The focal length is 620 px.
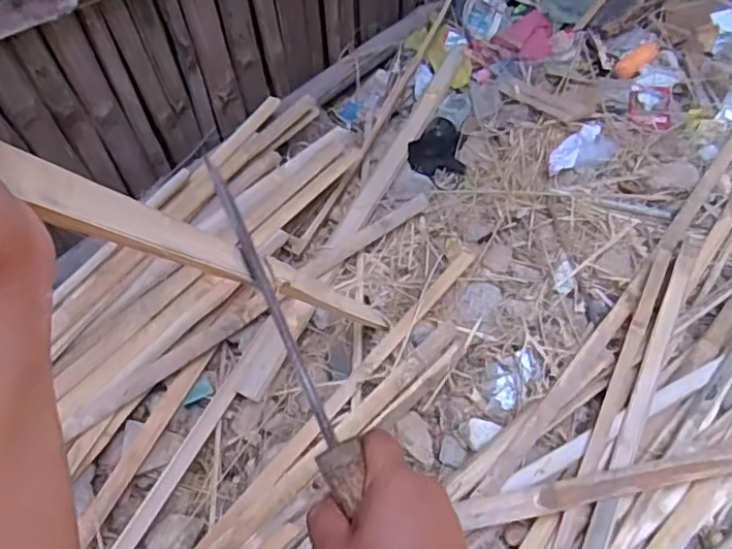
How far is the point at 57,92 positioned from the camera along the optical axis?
0.738 m

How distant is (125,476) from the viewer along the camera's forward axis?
2.271 ft

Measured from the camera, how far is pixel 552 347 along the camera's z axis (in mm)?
798

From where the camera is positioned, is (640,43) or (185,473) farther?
(640,43)

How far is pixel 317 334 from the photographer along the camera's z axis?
0.826 m

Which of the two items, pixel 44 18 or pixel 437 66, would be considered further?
pixel 437 66

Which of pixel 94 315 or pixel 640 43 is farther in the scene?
pixel 640 43

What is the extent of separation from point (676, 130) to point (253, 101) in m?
0.705

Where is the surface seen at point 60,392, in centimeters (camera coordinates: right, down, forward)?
(-35.7, 13.8, 72.8)

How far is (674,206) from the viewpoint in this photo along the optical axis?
923 millimetres

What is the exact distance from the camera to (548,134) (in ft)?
3.381

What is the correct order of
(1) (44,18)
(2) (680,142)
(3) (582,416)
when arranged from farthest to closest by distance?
(2) (680,142) > (3) (582,416) > (1) (44,18)

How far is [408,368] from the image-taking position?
0.782 meters

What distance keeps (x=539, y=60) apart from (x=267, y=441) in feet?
2.758

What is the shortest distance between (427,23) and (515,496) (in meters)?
0.892

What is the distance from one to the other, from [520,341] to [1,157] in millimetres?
691

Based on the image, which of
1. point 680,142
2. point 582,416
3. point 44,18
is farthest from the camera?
point 680,142

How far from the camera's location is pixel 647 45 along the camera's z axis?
116.2 centimetres

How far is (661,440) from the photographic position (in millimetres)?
722

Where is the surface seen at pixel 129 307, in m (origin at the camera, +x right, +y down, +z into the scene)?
(-0.298, 0.041, 0.786)

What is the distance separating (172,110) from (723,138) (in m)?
0.877

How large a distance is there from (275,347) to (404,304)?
183 millimetres

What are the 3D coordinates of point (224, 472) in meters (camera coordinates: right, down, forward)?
(-0.165, 0.231, 0.730)
